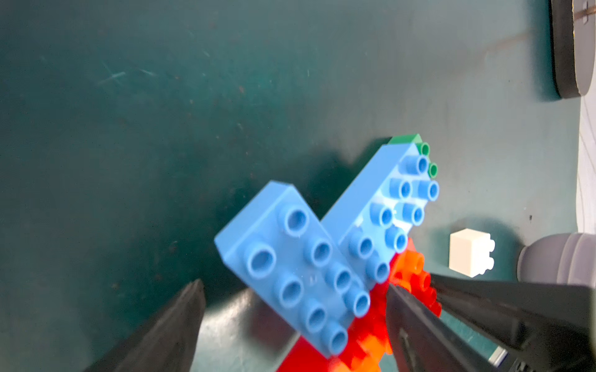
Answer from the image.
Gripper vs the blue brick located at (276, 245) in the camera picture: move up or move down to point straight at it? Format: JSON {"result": "up"}
